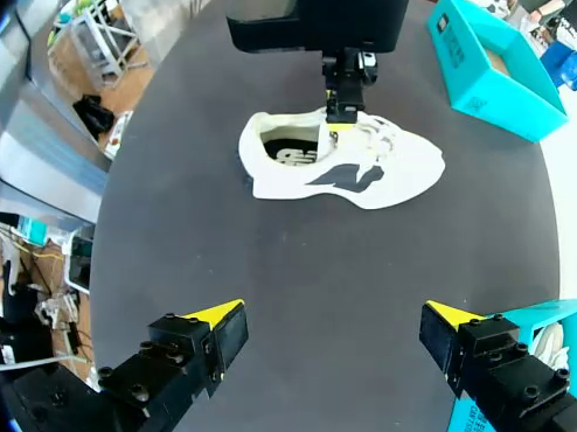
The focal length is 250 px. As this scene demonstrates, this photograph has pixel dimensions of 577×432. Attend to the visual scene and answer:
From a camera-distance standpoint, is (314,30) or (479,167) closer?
(314,30)

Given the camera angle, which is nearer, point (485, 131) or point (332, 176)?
point (332, 176)

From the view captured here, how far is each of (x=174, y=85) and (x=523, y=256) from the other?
777 mm

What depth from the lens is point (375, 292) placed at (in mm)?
313

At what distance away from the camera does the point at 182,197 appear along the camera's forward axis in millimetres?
352

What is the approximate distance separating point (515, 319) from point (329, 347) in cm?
28.1

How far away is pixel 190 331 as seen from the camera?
0.075 metres

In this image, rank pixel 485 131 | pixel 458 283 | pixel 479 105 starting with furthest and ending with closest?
pixel 485 131 → pixel 479 105 → pixel 458 283

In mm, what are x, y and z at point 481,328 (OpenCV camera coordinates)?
(65, 40, 59)

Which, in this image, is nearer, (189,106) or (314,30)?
(314,30)

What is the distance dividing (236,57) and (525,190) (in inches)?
26.64

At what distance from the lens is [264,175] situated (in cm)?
29.1

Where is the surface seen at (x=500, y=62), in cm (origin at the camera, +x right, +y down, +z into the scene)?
(62.8, -49.8, 43.5)

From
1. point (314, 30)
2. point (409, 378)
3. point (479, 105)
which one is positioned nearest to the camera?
point (314, 30)

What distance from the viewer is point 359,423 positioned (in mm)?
263

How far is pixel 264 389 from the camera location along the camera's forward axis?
0.284m

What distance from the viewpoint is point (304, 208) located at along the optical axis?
34.3 cm

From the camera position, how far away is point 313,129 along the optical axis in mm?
296

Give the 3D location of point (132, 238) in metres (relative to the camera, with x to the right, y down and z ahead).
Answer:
(-0.254, 0.035, 0.338)

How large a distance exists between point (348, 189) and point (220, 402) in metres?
0.361

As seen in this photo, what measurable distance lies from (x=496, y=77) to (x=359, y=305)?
1.488 ft

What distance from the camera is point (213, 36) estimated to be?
446 millimetres

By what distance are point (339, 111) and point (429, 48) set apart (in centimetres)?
54.9
